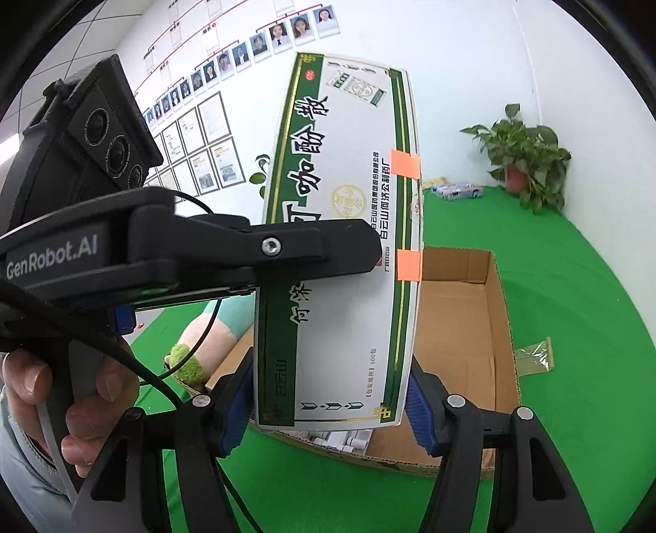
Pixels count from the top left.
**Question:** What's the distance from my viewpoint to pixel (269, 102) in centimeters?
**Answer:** Around 108.8 centimeters.

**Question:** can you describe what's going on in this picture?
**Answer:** a hand-held gripper is holding up a tall white and green package with chinese writing on it, above a table covered in green. behind it there's an open cardboard box, a soft toy and a potted plant. the white wall at the back has rows of portrait photos and framed papers on it.

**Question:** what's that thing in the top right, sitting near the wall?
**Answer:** it's a leafy green potted plant.

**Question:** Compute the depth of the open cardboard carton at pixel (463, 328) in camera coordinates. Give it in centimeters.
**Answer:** 37.0 centimeters, roughly.

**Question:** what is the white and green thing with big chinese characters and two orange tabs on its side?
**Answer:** it's a packaged box of some product, with chinese writing on the front.

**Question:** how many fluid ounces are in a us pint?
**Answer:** there are 16 us fluid ounces in a us pint.

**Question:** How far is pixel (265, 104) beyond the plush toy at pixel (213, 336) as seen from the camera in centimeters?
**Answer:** Something like 74.9 centimeters.

